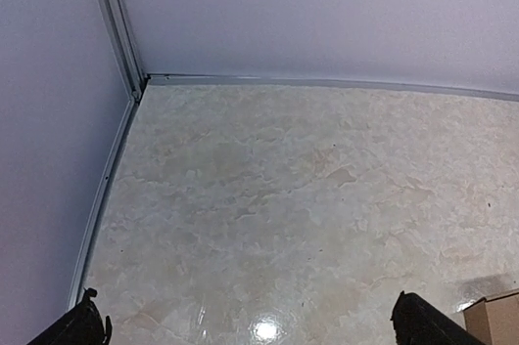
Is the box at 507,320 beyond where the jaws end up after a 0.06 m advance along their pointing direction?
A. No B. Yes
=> B.
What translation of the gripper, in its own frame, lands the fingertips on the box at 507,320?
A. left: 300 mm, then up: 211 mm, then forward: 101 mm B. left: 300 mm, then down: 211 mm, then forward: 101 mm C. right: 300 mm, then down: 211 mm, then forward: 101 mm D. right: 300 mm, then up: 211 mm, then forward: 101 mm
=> C.
